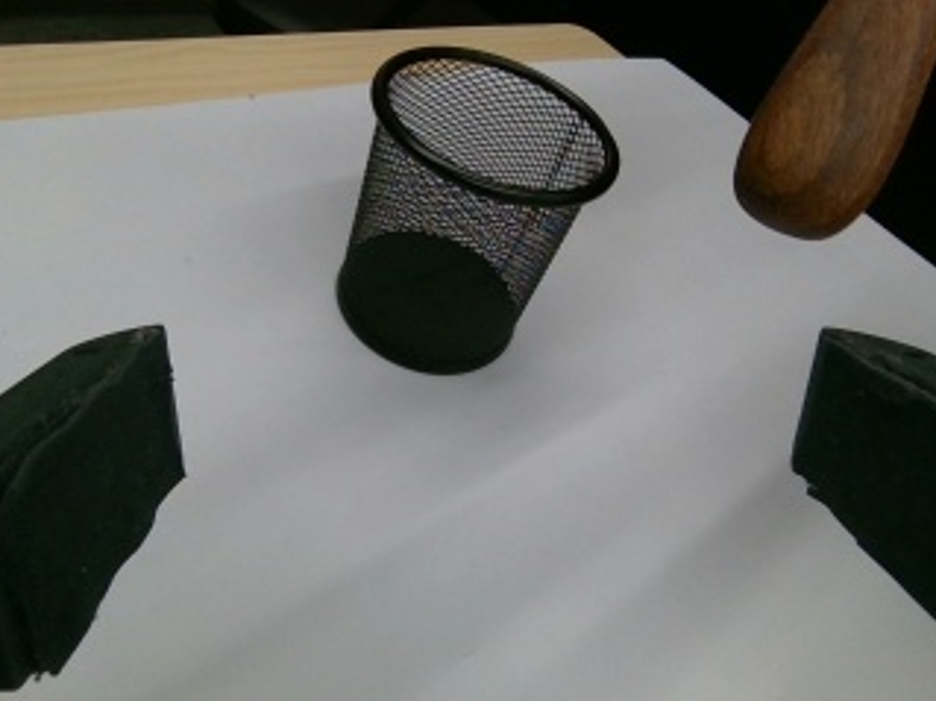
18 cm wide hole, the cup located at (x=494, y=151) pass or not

yes

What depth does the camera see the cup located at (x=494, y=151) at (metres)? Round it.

0.27

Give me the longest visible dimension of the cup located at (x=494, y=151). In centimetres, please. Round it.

13

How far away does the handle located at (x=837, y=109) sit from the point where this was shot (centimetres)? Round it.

13

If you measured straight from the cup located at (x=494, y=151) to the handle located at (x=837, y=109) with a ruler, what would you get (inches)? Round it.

6

